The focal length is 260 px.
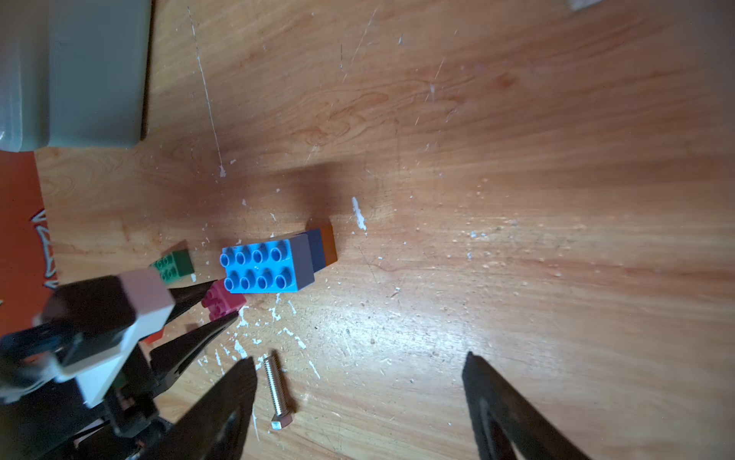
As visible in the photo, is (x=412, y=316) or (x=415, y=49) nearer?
(x=415, y=49)

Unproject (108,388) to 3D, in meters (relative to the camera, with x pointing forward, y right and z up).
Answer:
(0.177, -0.173, -0.106)

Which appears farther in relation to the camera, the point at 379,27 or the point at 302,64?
the point at 302,64

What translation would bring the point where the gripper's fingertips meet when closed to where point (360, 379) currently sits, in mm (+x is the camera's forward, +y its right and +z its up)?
(145, 0, -84)

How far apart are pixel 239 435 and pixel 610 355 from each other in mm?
208

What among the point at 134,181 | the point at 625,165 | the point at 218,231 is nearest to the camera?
the point at 625,165

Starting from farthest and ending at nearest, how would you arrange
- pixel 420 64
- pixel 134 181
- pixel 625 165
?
pixel 134 181
pixel 420 64
pixel 625 165

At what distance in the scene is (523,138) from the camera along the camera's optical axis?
0.544 feet

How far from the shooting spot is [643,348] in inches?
5.97

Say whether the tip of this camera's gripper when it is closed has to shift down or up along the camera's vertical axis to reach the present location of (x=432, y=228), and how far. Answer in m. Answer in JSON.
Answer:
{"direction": "up", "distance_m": 0.048}

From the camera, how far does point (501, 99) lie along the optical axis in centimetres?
16.8

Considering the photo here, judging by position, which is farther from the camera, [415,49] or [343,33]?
[343,33]

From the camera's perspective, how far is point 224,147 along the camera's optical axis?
0.934 feet

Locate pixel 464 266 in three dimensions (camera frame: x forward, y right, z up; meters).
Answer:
(0.190, 0.077, -0.029)

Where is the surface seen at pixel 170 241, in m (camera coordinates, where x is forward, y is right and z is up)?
(0.348, -0.256, -0.022)

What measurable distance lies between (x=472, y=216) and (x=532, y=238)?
0.039 metres

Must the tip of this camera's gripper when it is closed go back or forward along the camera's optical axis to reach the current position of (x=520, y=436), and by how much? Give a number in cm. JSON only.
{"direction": "back", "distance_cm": 3.1}

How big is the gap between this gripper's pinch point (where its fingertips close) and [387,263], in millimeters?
124

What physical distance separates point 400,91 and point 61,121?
35.0 centimetres

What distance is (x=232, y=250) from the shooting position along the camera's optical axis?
0.181 metres

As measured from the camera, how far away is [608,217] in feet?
0.498

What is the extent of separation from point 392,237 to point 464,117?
0.320ft

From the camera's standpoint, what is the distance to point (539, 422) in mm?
64

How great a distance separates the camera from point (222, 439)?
0.079 meters

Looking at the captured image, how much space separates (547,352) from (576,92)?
6.07 inches

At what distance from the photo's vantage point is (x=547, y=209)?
0.164 meters
